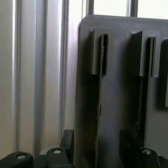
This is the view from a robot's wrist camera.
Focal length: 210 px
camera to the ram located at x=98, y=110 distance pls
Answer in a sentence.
The camera sees the ram located at x=98, y=110 at a depth of 17.0 centimeters.

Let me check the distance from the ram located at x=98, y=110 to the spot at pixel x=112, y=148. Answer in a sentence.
The straight-line distance between the ram located at x=98, y=110 and the spot at pixel x=112, y=148 is 4.3 centimeters.

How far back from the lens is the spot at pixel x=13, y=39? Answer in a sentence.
From the viewpoint of this photo, the spot at pixel x=13, y=39 is 17.9 centimeters away.

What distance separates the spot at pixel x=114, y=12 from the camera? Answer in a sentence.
Seen from the camera, the spot at pixel x=114, y=12 lies at a depth of 18.3 centimeters.

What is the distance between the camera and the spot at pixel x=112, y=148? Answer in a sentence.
From the lens, the spot at pixel x=112, y=148 is about 18.7 centimeters away.

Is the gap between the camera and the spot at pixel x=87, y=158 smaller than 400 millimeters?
yes

